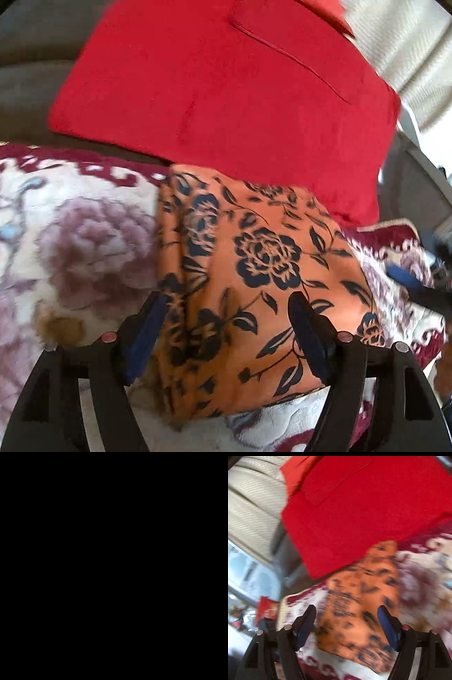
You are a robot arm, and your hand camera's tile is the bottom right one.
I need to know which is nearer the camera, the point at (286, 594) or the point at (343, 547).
the point at (343, 547)
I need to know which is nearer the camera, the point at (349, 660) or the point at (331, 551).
the point at (349, 660)
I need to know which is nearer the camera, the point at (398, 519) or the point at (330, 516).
the point at (398, 519)
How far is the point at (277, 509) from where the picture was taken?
594 millimeters
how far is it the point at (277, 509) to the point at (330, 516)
582 millimeters
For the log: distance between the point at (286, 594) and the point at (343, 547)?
632 millimeters
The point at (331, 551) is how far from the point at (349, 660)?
337 millimeters
